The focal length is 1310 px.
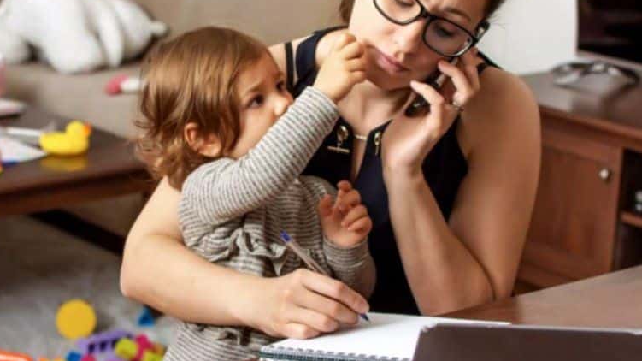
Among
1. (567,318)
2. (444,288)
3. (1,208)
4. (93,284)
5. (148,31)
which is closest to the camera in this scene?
(567,318)

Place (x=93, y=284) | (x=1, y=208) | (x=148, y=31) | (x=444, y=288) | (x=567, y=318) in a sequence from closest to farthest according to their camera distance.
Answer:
(x=567, y=318)
(x=444, y=288)
(x=1, y=208)
(x=93, y=284)
(x=148, y=31)

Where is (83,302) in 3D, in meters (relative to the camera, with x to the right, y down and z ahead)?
(-0.56, 0.29, 3.11)

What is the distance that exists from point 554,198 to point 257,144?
1.93 meters

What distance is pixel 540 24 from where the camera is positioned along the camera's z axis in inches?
149

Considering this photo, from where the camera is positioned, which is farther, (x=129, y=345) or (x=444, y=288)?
(x=129, y=345)

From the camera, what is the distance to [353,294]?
4.24 ft

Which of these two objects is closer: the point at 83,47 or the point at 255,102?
the point at 255,102

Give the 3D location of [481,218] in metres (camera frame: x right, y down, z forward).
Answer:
(0.20, 0.05, 1.67)

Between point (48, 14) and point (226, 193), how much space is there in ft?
9.09

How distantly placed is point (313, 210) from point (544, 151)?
1733 millimetres

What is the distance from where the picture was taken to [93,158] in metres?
3.07

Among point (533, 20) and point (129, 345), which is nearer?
point (129, 345)

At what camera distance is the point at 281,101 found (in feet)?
5.24

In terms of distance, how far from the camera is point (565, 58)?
3748mm

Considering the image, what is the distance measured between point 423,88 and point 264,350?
397mm

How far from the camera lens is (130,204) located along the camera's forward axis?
362 cm

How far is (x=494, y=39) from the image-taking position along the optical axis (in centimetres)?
393

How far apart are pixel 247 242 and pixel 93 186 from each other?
1.53 m

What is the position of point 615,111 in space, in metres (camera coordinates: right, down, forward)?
(0.71, -0.17, 3.17)

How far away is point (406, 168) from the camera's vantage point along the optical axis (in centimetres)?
155

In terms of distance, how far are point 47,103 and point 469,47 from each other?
262 centimetres

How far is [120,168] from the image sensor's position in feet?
9.91
